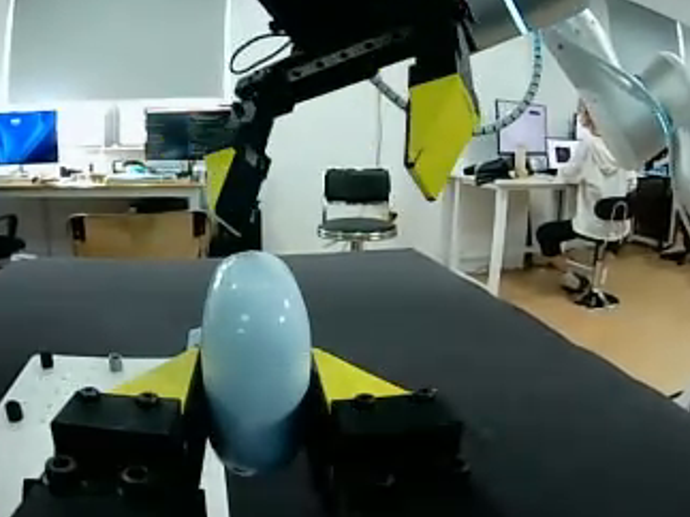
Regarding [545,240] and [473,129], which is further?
[545,240]

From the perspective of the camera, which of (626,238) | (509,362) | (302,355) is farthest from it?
(626,238)

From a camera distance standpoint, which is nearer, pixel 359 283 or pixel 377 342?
pixel 377 342

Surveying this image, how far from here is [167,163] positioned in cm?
224.2

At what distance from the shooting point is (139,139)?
7.952ft

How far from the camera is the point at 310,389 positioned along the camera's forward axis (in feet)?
0.34

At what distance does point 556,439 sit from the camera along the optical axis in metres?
0.27

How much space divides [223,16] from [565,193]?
2.66 metres

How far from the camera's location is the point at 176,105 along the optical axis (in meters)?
2.44

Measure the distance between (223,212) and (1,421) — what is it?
219mm

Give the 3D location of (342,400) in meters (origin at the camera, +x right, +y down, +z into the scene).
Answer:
(0.000, 0.030, 0.092)

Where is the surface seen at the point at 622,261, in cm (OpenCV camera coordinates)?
(227.6, 12.5, 317.1)

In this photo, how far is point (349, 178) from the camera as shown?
207.6cm

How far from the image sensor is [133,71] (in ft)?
7.60

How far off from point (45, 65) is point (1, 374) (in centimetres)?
276.8

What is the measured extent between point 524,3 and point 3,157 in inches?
110.14

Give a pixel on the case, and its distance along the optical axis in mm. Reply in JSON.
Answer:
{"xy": [255, 351], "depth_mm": 96}

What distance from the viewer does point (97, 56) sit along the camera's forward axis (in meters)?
2.24
